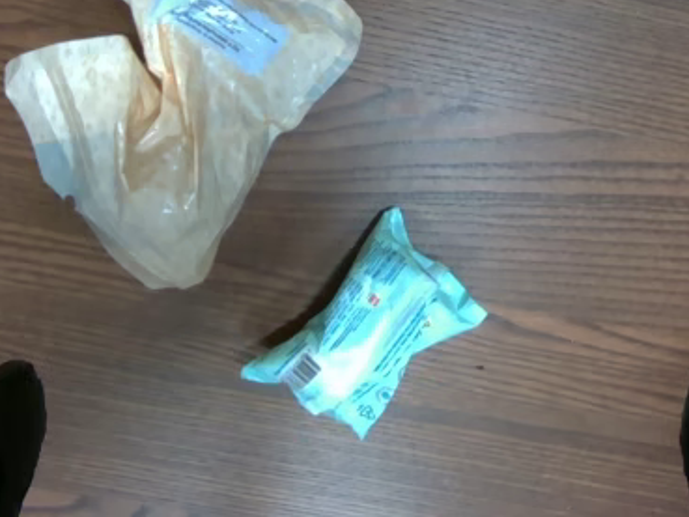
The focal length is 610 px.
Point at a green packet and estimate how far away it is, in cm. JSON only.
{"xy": [400, 308], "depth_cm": 34.2}
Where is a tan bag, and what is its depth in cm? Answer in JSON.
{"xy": [152, 137], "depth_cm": 30.4}
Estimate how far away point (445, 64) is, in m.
0.372
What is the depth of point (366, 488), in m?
0.387
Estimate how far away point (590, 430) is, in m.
0.394
